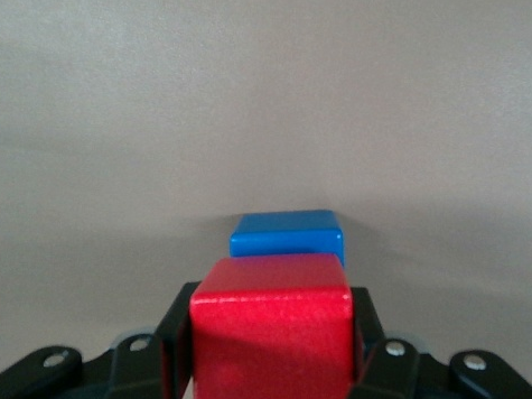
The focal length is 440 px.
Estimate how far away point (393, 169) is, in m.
0.235
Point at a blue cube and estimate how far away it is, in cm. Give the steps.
Location: (287, 233)
Edges: (234, 229), (344, 239)
Size in pixels = sqrt((344 - 234)^2 + (239 - 229)^2) = 110 px
Real size: about 5.1 cm
Depth = focal length * real size / size in pixels = 440 * 5.1 / 110 = 20.4 cm
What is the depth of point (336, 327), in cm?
13.2
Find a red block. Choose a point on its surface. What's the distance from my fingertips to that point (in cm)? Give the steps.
Where the fingertips would meet: at (279, 309), depth: about 16.4 cm
Red block: at (272, 331), depth: about 13.2 cm
Forward = object depth - fingertip depth = 13.2 - 16.4 = -3.2 cm
Right of the fingertips: about 0.0 cm
Down from the fingertips: about -0.5 cm
Distance = sqrt(forward^2 + right^2 + down^2) = sqrt((-3.2)^2 + 0.0^2 + (-0.5)^2) = 3.2 cm
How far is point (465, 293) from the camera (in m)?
0.239
